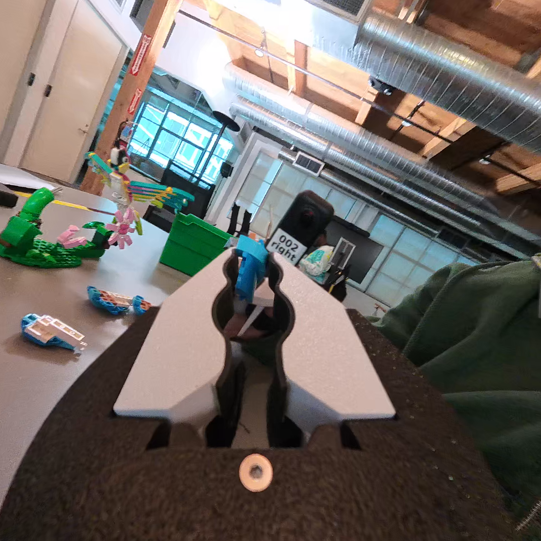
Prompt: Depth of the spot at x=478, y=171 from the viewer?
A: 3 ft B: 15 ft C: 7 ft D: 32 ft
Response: B

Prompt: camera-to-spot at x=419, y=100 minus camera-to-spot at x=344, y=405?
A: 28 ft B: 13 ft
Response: B

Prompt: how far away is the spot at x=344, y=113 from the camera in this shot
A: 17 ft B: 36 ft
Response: A

